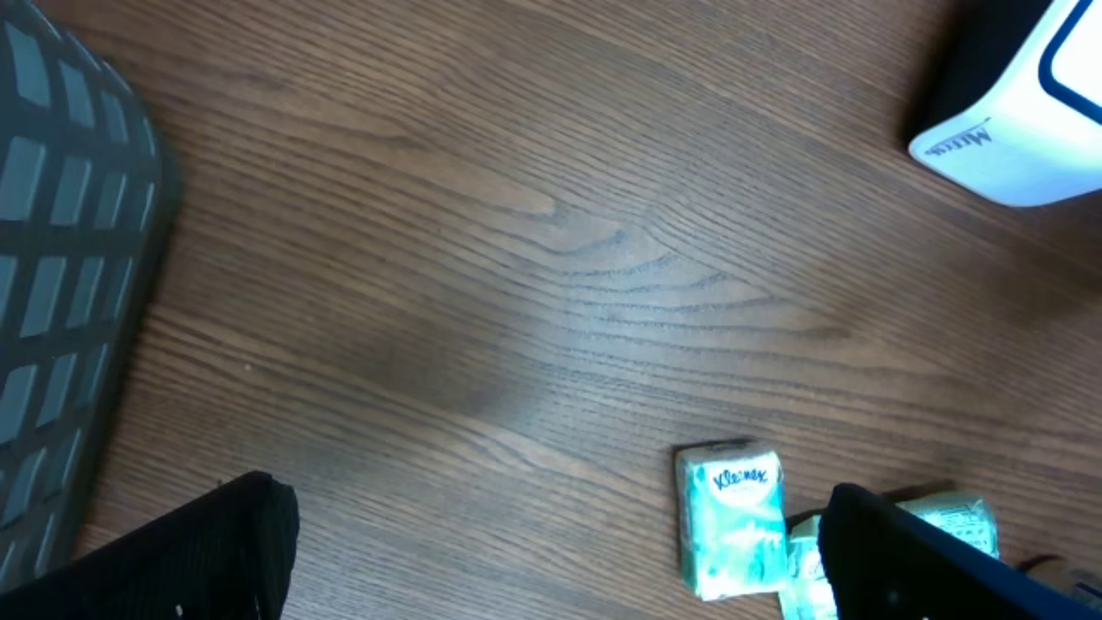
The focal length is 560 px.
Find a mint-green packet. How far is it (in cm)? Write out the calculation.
Location: (729, 472)
Edge pixels: (681, 524), (782, 517)
Apparent size = √((782 − 681)² + (524 − 517)²) = 101 px
Physical size ≈ 5.2 cm
Distance = focal length × physical size ÷ apparent size = 560 × 5.2 ÷ 101 = 28.8 cm
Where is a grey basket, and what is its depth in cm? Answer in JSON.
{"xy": [90, 188], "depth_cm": 18.5}
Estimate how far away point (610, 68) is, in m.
0.296
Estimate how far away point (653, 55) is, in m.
0.299
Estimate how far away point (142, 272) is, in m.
0.241
